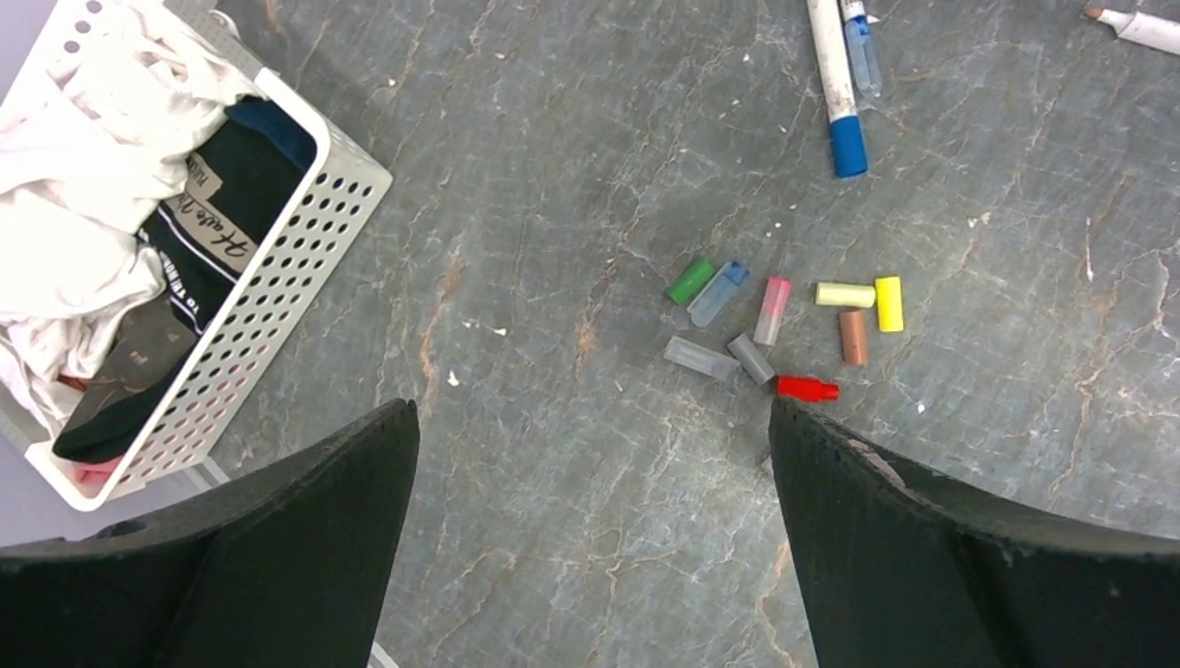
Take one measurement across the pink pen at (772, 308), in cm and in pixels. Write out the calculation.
Physical span ≈ 3.8 cm
Edges: (764, 343), (780, 279)
Span in the image = √((780 - 764)² + (343 - 279)²) = 66 px
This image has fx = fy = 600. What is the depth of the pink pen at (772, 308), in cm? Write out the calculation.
Distance = focal length × physical span / span in the image = 600 × 3.8 / 66 = 34.5 cm
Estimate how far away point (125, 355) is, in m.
0.36
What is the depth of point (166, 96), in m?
0.34
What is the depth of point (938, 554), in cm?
7.5
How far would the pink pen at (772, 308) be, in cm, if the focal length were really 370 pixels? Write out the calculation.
Distance = focal length × physical span / span in the image = 370 × 3.8 / 66 = 21.3 cm
